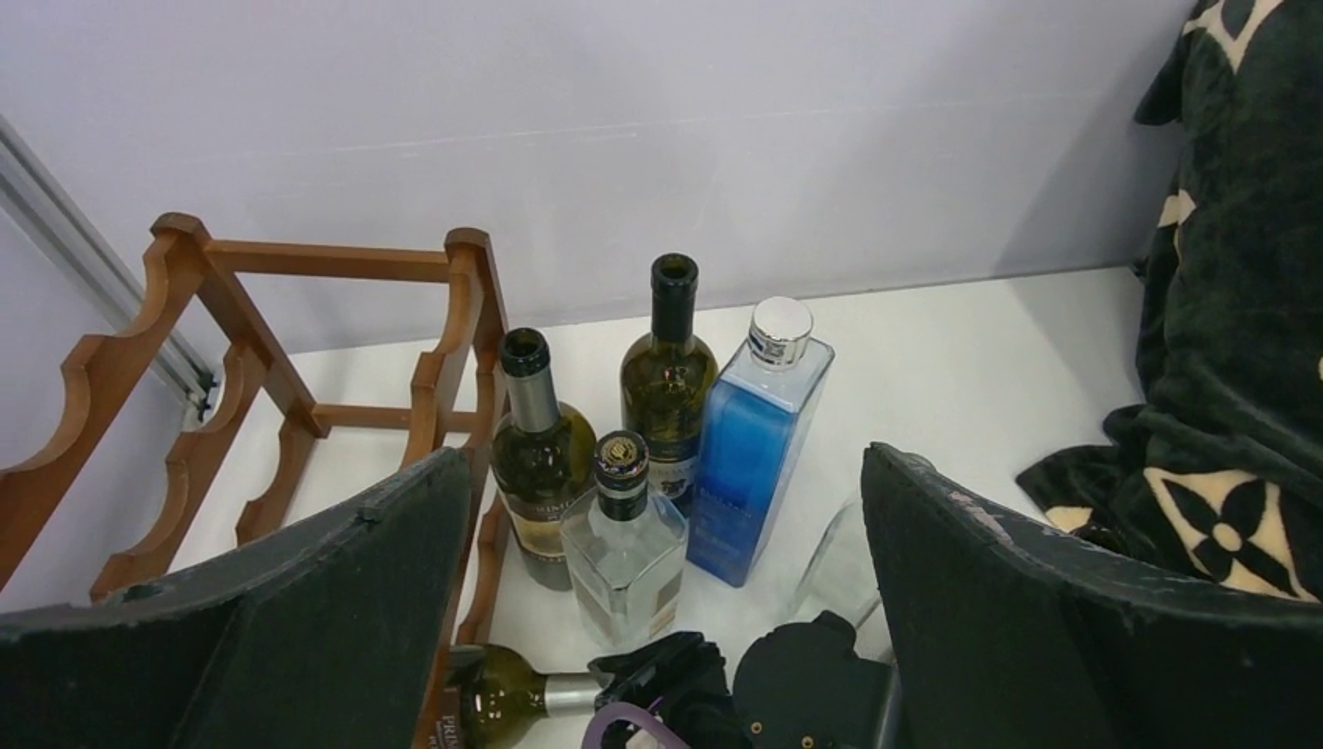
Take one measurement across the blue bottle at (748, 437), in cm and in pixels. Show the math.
Physical size ≈ 6.4 cm
Endpoints: (704, 421), (798, 455)
Size in the image = sqrt((798 - 704)^2 + (455 - 421)^2) = 100 px
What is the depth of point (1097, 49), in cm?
64.4
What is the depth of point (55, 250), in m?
0.565
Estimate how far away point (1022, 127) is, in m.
0.699
